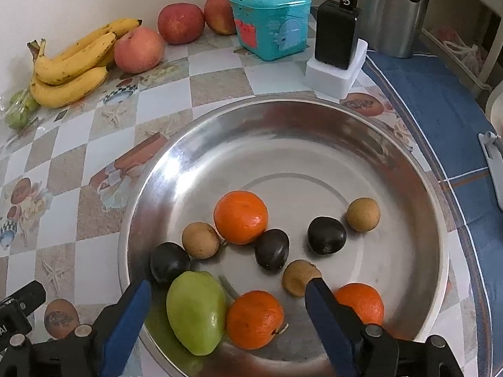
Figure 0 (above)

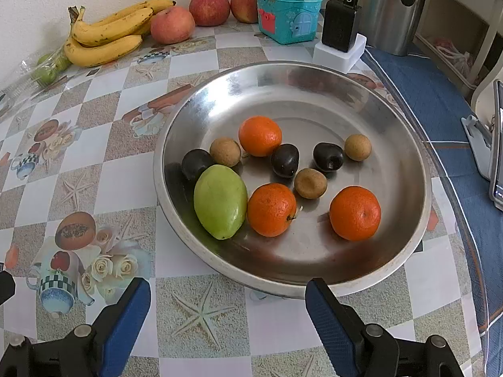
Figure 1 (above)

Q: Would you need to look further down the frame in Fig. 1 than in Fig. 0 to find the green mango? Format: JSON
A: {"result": "no"}
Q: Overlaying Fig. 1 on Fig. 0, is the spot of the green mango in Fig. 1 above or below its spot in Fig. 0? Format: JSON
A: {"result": "above"}
